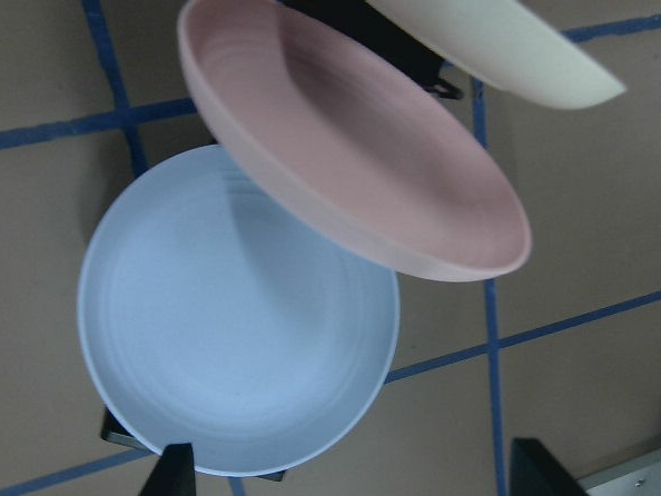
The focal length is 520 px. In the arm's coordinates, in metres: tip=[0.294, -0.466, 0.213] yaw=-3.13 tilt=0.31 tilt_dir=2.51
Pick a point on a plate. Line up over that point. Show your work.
Plate: pixel (239, 334)
Where the gripper would land: (252, 271)
Gap right in the picture ≈ -0.012 m
Gap up in the picture ≈ -0.042 m
Picture right, in the arm's axes = (cos(yaw), sin(yaw)) = (cos(-3.13), sin(-3.13)) = (-1.000, -0.012)
Picture up, in the arm's axes = (-sin(yaw), cos(yaw)) = (0.012, -1.000)
Move = gap right × picture right + gap up × picture up = -0.012 × (-1.000, -0.012) + (-0.042) × (0.012, -1.000) = (0.011, 0.042) m
New position = tip + move = (0.294, -0.466) + (0.011, 0.042) = (0.305, -0.424) m
Length of the move = √(0.011² + 0.042²) = 0.043 m
Lined up to begin with (within 0.02 m)? 0.043 ≥ 0.02, so no
